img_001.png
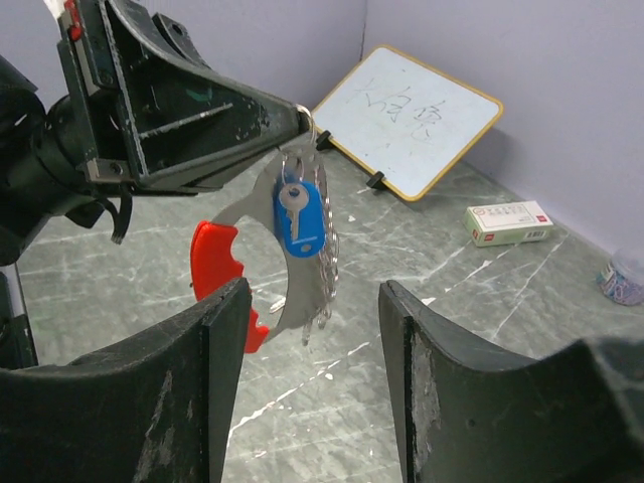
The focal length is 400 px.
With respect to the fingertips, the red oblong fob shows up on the left side of the frame.
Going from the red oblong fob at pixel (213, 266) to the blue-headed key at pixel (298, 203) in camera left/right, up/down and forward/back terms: 41mm to the right, 30mm up and 1mm back.
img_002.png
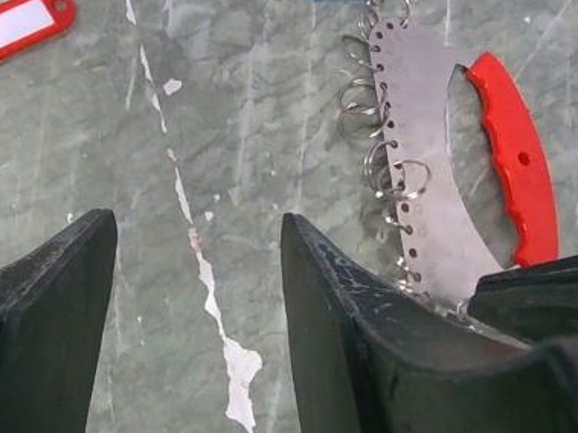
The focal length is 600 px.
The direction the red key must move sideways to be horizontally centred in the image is right.
